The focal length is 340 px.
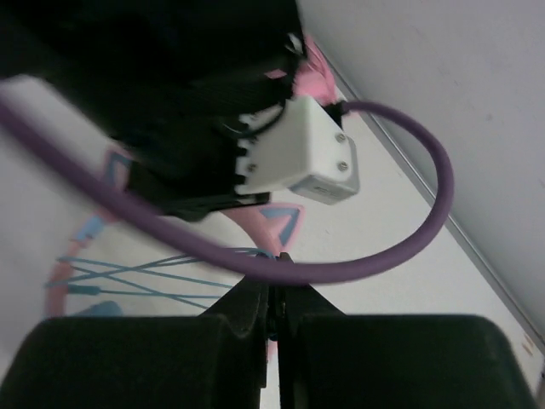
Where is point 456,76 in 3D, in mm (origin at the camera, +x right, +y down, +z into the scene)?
(288, -208, 529)

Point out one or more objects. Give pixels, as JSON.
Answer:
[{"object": "thin light-blue cable", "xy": [146, 271]}]

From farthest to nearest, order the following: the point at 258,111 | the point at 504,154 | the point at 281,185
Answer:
the point at 504,154 → the point at 281,185 → the point at 258,111

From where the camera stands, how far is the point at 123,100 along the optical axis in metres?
0.138

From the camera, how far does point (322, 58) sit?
1.637 ft

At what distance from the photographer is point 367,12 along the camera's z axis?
565mm

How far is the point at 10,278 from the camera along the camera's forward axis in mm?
316

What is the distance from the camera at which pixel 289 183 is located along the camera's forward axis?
0.191 metres

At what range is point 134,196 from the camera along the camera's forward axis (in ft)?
0.721

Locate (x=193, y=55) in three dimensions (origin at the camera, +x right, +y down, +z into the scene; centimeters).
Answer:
(-3.1, -5.6, 12.3)

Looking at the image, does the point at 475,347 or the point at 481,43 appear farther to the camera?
the point at 481,43

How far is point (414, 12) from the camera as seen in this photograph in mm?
520

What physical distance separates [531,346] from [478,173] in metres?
0.338

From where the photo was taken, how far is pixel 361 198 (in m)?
0.539

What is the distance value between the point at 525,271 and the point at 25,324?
0.778 meters

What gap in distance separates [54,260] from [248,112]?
286mm

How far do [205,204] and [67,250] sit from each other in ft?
0.706

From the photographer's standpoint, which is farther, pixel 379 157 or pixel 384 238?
pixel 379 157
